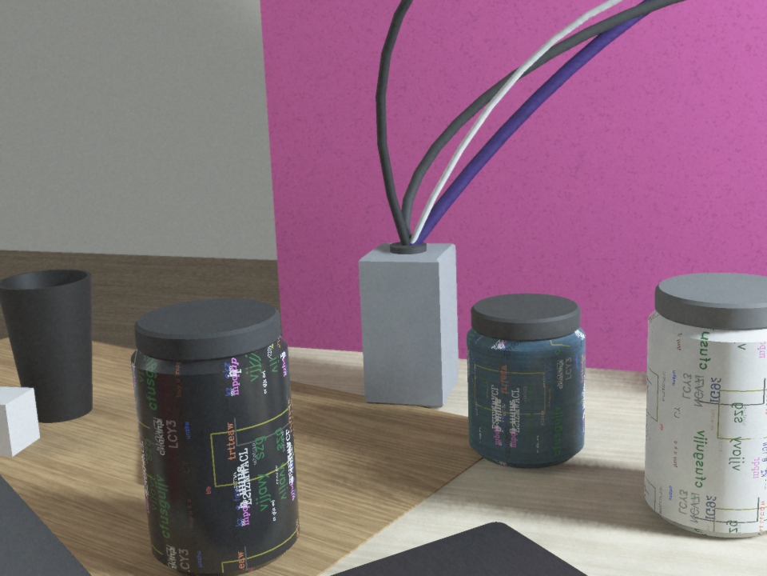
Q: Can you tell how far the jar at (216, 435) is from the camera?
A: 51.6 cm
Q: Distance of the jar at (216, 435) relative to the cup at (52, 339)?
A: 30.3 cm
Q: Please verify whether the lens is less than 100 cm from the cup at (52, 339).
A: yep
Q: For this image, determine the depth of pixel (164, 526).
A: 53.7 cm
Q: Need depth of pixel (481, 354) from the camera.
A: 65.6 cm
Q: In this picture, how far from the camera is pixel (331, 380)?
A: 86.3 cm
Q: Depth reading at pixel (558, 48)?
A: 77.7 cm
